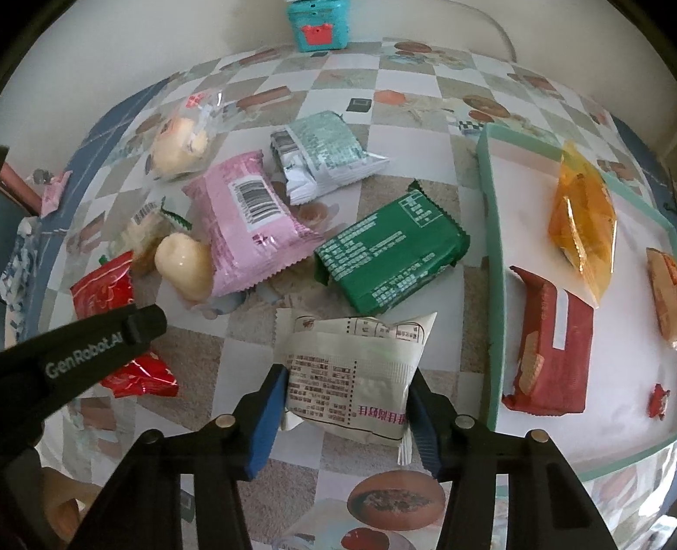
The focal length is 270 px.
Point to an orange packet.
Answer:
[585, 220]

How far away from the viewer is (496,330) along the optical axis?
11.3 cm

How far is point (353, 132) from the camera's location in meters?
0.197

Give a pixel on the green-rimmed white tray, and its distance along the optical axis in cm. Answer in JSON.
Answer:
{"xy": [496, 298], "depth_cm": 12.0}

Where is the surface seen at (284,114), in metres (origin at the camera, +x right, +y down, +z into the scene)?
(-0.051, -0.153, 0.218)

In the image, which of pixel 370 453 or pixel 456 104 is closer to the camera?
pixel 370 453

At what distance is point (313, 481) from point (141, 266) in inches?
7.05

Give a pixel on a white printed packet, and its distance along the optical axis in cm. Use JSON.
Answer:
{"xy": [354, 359], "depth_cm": 10.1}

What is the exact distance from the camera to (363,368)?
0.099 m

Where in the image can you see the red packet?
[102, 289]

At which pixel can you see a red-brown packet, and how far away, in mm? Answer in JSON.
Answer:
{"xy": [550, 354], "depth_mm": 96}

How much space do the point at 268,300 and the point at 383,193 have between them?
100 millimetres

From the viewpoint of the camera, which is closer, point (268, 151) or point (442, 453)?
point (442, 453)

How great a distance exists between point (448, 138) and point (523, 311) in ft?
0.483

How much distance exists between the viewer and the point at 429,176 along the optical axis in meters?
0.173

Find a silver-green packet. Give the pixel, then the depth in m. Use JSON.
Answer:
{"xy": [324, 154], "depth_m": 0.154}

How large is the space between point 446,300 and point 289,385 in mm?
94

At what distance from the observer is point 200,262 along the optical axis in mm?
136

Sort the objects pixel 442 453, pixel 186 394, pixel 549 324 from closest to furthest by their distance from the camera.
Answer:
pixel 442 453
pixel 549 324
pixel 186 394

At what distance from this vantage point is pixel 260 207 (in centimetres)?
13.3

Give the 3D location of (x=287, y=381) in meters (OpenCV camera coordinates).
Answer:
(-0.022, 0.045, 0.106)

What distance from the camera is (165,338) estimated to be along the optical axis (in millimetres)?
147

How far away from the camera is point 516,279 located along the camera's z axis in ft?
0.448
